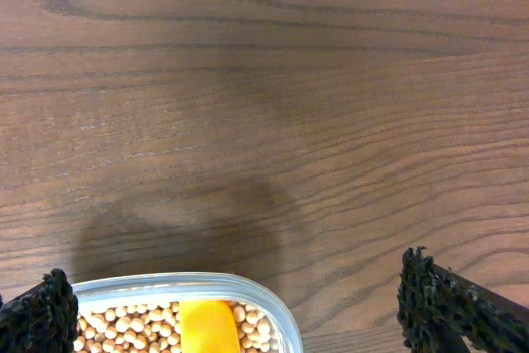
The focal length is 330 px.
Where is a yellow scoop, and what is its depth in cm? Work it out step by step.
Pixel: (208, 331)
Opposite edges: (181, 332), (237, 329)
Span in pixels = √((237 - 181)² + (332 - 329)²) = 56 px
Actual span ≈ 3.0 cm
Depth = focal length × actual span / span in pixels = 330 × 3.0 / 56 = 17.7 cm
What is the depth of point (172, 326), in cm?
18.4
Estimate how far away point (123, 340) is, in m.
0.175
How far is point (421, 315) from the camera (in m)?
0.077
